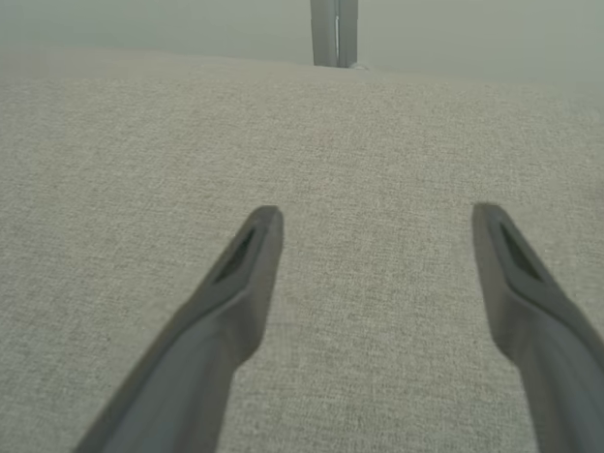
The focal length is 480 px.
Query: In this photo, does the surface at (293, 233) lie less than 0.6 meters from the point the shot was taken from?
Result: Yes.
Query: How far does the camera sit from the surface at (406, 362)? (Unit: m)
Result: 0.197 meters.
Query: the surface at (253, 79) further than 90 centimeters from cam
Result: No.
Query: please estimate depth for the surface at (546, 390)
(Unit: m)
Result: 0.070 meters.
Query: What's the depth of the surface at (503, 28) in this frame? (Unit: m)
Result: 0.575 meters.
